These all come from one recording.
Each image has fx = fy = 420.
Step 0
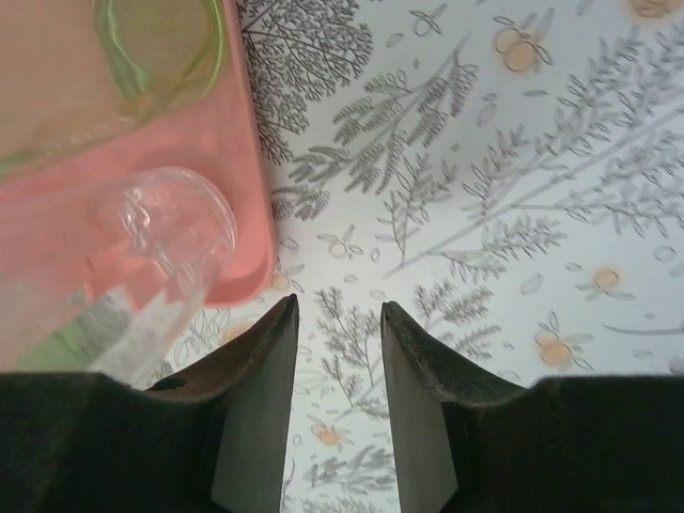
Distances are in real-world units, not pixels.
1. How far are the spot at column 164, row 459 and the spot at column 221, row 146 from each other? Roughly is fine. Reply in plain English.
As the crow flies, the spot at column 164, row 459 to the spot at column 221, row 146 is 0.16 metres.
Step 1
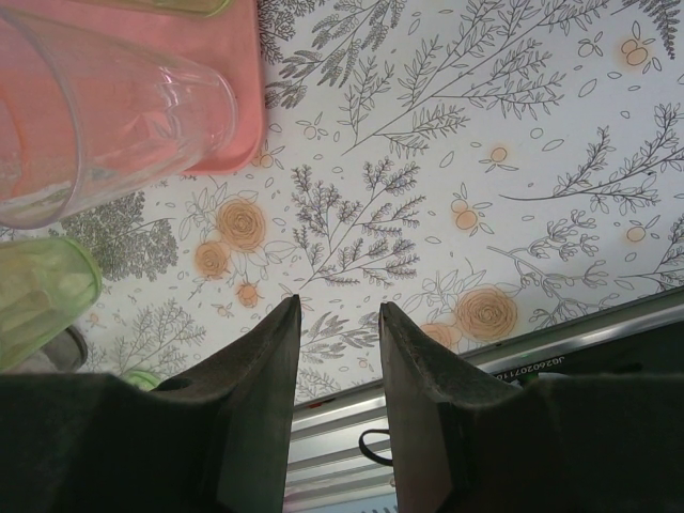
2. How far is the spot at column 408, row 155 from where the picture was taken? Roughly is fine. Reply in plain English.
From the lens, the spot at column 408, row 155 is about 0.26 metres away.
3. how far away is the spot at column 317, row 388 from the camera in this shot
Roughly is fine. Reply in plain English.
The estimated depth of the spot at column 317, row 388 from the camera is 0.33 metres.
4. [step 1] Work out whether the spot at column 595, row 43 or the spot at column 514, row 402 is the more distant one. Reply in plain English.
Measured from the camera, the farther of the spot at column 595, row 43 and the spot at column 514, row 402 is the spot at column 595, row 43.
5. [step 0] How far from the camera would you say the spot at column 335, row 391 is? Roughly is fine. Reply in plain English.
Measured from the camera, the spot at column 335, row 391 is 0.24 metres away.
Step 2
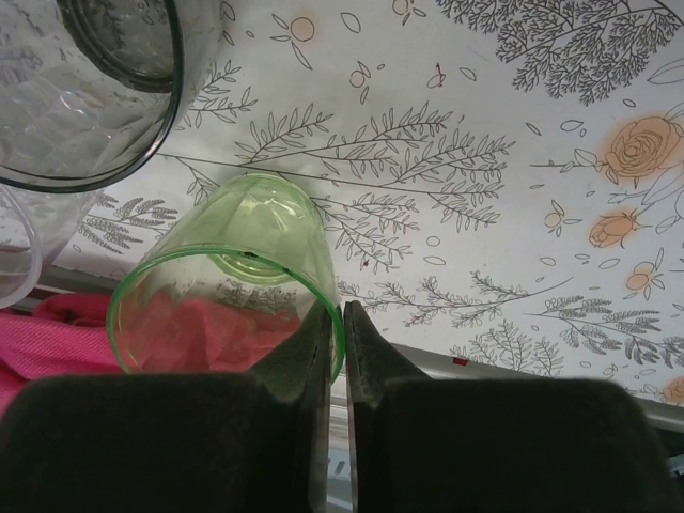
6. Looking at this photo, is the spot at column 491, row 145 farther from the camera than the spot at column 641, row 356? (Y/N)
N.
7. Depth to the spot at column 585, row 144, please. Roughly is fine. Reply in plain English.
In camera coordinates, the spot at column 585, row 144 has a depth of 0.17 metres.
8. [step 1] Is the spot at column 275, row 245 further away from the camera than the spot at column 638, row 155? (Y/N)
Y.
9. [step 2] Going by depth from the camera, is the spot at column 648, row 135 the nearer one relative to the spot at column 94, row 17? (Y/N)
N.
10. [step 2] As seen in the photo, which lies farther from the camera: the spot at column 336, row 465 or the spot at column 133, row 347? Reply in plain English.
Comparing the spot at column 133, row 347 and the spot at column 336, row 465, the more distant object is the spot at column 336, row 465.
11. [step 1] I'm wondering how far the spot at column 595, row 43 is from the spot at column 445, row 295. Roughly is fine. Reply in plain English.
As the crow flies, the spot at column 445, row 295 to the spot at column 595, row 43 is 0.16 metres.
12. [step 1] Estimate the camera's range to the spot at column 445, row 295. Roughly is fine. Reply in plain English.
The distance from the camera to the spot at column 445, row 295 is 0.28 metres.
